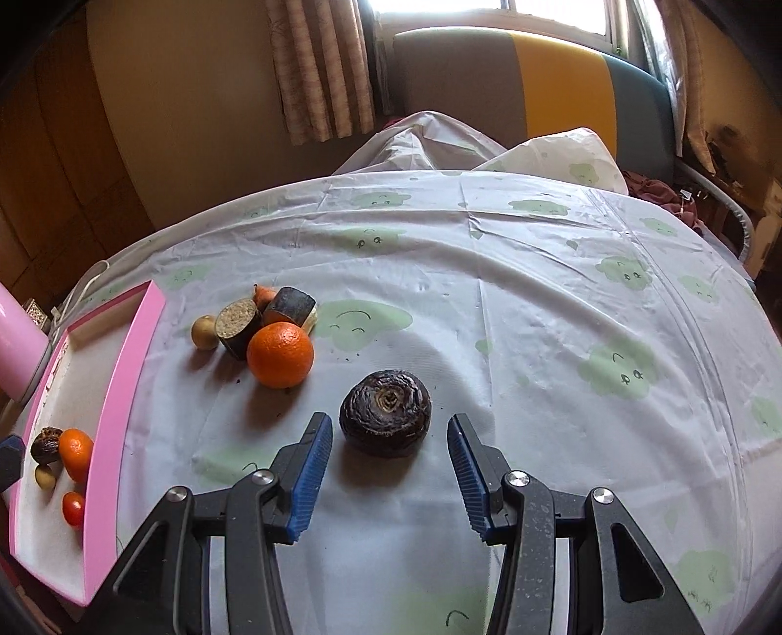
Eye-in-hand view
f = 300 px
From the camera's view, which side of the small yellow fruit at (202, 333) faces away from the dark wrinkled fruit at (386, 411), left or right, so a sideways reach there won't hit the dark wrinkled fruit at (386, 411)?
left
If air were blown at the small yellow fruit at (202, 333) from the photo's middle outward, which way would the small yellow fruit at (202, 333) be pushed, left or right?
left
